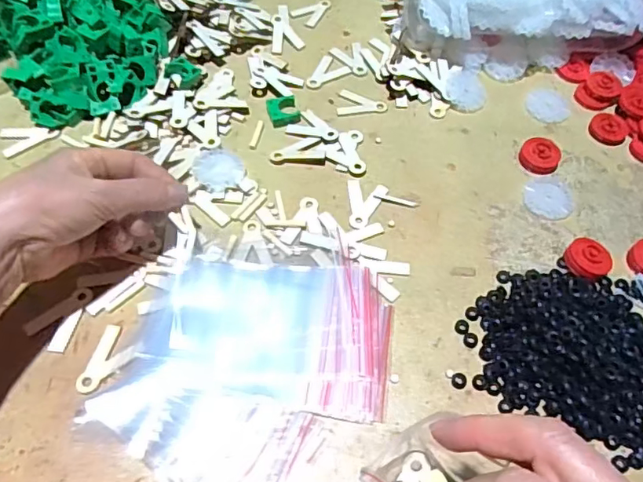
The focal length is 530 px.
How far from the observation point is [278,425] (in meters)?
0.326

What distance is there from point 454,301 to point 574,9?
0.944ft

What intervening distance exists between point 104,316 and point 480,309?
25.7cm

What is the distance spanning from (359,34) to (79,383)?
0.391 metres

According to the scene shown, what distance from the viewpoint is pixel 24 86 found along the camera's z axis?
455mm

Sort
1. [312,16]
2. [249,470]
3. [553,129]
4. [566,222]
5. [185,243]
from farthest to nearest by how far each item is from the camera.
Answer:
[312,16]
[553,129]
[566,222]
[185,243]
[249,470]

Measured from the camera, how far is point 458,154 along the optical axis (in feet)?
1.464

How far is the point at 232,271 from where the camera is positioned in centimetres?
38.0

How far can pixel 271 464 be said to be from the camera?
0.316m

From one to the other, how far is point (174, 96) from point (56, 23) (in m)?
0.130

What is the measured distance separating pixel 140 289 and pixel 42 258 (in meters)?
0.072

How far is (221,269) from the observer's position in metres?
0.378

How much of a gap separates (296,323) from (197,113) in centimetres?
20.3

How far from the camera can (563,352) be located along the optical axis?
13.08 inches

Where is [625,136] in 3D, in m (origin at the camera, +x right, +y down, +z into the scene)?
(0.265, -0.091, 0.450)

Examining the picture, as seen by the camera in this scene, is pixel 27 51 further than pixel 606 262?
Yes

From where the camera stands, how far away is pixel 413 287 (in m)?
0.381

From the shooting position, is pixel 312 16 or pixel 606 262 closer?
pixel 606 262

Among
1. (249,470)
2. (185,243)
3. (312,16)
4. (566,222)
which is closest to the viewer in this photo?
(249,470)

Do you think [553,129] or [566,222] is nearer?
[566,222]

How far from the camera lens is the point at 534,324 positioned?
0.347 metres

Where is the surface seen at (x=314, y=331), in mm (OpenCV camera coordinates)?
(-4, 60, 355)

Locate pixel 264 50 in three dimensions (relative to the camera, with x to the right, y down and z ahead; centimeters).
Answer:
(-5.3, -17.9, 50.4)
